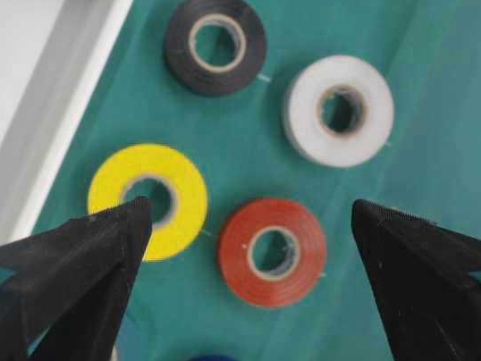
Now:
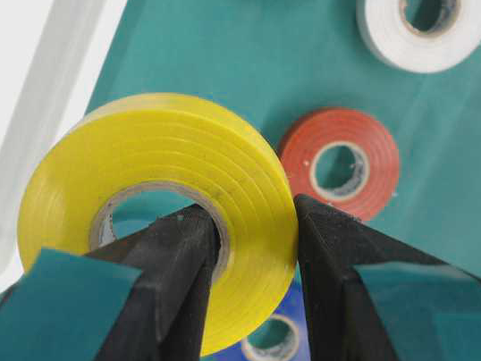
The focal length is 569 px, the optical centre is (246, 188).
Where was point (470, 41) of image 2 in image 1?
[378, 140]
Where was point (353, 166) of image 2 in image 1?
[285, 249]
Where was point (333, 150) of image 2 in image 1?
[268, 234]
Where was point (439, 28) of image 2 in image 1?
[352, 129]
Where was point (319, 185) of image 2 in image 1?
[256, 266]
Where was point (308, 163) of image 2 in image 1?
[246, 245]
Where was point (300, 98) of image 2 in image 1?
[237, 190]
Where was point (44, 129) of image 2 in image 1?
[2, 220]
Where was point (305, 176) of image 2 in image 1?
[243, 258]
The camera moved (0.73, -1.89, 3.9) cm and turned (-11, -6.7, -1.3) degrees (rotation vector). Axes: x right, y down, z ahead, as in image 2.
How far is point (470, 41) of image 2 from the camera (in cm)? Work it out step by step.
Same point in image 1: (378, 140)
Lens distortion: small
Corrected for the turn = (378, 140) rotated by (11, 6.7, 1.3) degrees = (459, 27)
Shift in y = 27 - 41 = -14 px
Pixels from centre = 27 - 188 = -161 px
Depth = (focal length * move down - pixels from centre * move ahead) / shift = (569 * (-1.89) - (-161) * 3.9) / (-14) = (-1075.41 - (-627.9)) / (-14) = -447.51 / (-14) = 32.0 cm
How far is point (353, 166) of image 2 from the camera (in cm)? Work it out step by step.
Same point in image 1: (285, 249)
Lens distortion: small
Corrected for the turn = (285, 249) rotated by (11, 6.7, 1.3) degrees = (353, 141)
Shift in y = 141 - 166 = -25 px
Pixels from centre = 141 - 188 = -47 px
Depth = (focal length * move down - pixels from centre * move ahead) / shift = (569 * (-1.89) - (-47) * 3.9) / (-25) = (-1075.41 - (-183.3)) / (-25) = -892.11 / (-25) = 35.7 cm
